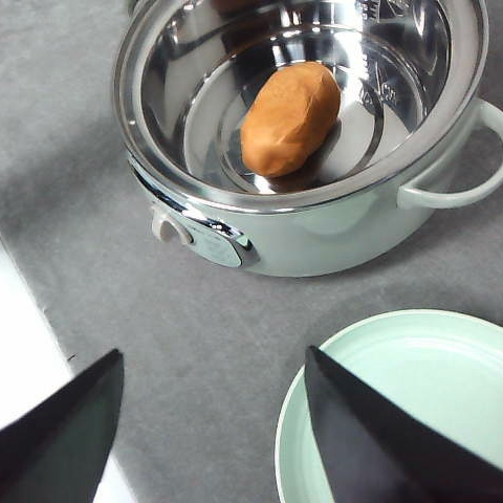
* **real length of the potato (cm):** 9.0
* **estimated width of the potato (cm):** 6.0
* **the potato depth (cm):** 32.6
